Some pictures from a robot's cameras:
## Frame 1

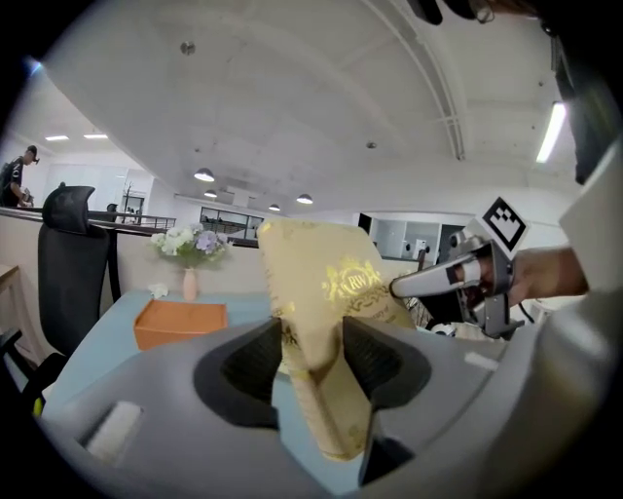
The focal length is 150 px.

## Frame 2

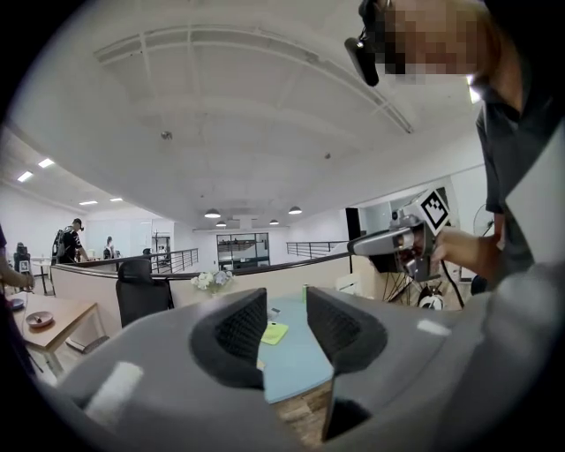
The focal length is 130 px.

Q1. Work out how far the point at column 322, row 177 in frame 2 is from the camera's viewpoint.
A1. 4.7 metres.

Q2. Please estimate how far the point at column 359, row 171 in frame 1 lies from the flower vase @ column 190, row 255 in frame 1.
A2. 4.7 metres.

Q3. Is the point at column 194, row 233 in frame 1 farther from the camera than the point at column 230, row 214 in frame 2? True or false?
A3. False.

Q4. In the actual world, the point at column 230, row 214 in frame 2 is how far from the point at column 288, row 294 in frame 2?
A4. 6.1 metres.

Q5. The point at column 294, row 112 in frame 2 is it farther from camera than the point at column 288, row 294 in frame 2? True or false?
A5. True.

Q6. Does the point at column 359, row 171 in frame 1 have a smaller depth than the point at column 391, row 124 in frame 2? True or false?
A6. False.

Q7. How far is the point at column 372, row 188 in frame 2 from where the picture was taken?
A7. 3.1 metres.

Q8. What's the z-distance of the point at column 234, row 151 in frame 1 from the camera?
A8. 3.4 metres.

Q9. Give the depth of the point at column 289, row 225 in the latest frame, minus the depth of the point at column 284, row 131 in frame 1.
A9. 5.3 metres.

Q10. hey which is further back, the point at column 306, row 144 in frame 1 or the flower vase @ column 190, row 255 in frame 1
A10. The point at column 306, row 144 in frame 1.

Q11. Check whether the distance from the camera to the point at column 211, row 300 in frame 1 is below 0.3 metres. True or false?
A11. False.

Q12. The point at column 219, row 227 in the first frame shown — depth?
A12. 6.1 metres.

